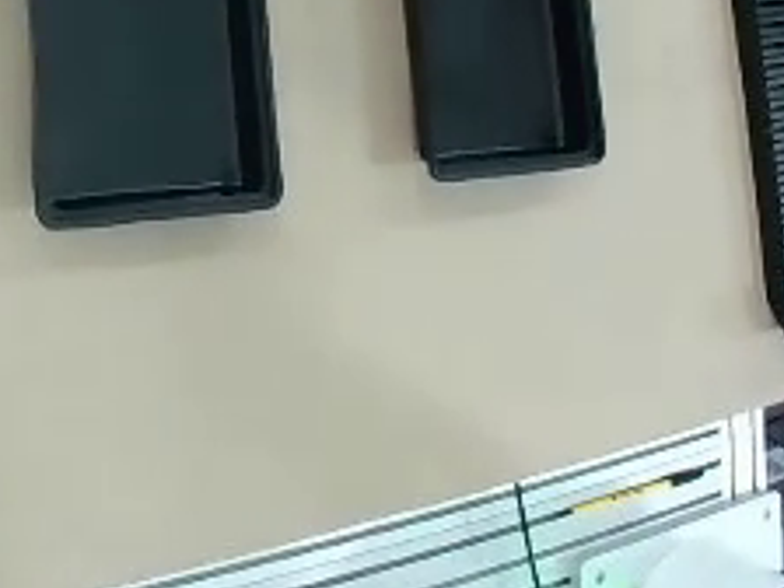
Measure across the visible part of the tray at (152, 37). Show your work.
True span ≈ 12.8 cm
Opposite edges: (32, 45), (262, 31)
Apparent span = √((262 − 32)² + (45 − 31)²) = 230 px
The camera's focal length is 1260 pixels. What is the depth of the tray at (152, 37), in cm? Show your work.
Distance from the camera = focal length × true span / apparent span = 1260 × 12.8 / 230 = 70.1 cm
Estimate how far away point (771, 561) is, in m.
1.09
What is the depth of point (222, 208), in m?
0.68
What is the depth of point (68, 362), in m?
0.67
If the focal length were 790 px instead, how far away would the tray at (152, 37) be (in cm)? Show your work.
Distance from the camera = focal length × true span / apparent span = 790 × 12.8 / 230 = 44.0 cm
